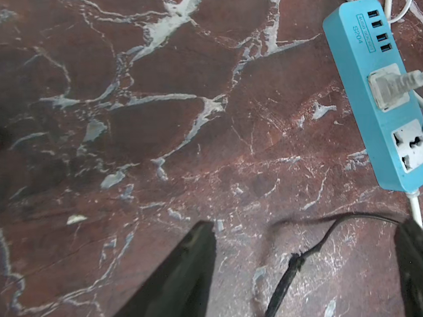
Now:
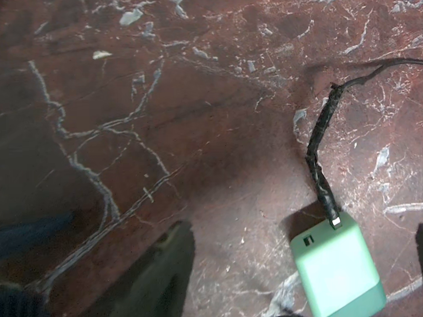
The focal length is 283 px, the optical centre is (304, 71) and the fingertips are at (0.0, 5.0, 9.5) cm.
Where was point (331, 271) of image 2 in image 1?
out of view
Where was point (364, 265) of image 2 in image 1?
out of view
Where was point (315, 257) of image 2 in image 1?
out of view
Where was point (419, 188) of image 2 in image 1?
out of view
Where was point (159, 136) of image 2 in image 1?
[121, 305]
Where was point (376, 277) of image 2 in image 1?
out of view
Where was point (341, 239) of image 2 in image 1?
out of view
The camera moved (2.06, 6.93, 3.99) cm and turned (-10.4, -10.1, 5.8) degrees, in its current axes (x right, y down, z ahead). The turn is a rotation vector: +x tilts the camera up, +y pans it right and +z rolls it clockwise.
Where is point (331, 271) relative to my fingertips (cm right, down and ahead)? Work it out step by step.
Same point in image 1: out of view, so can't triangulate
Estimated depth ≈ 15.3 cm
Right of the camera ≈ 1.4 cm
Down from the camera ≈ 10.2 cm
From the fingertips = (right, down, depth) - fingertips = (1.4, 10.2, 15.3) - (0.0, 5.0, 9.5) = (1.4, 5.2, 5.8) cm
Between the fingers? no
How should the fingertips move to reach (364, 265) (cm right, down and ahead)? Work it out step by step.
Same point in image 1: out of view, so can't triangulate
Estimated depth ≈ 15.7 cm
Right of the camera ≈ 3.3 cm
Down from the camera ≈ 10.1 cm
From the fingertips = (right, down, depth) - fingertips = (3.3, 10.1, 15.7) - (0.0, 5.0, 9.5) = (3.3, 5.1, 6.2) cm
Between the fingers? no
